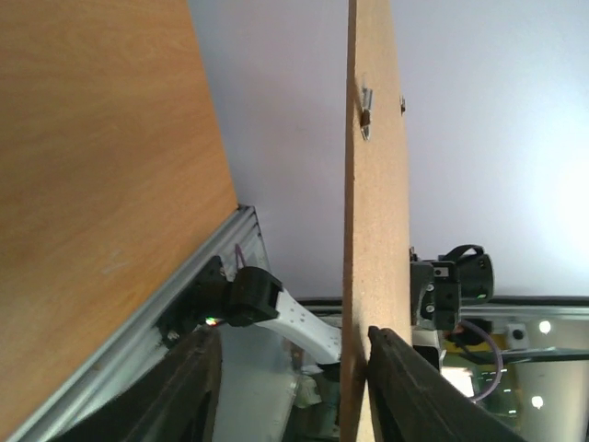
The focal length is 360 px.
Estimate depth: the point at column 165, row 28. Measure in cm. 58.5 cm.
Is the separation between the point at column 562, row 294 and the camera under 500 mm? No.
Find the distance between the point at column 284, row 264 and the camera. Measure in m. 0.934 m.
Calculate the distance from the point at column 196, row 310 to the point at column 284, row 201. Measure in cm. 34.9 cm.
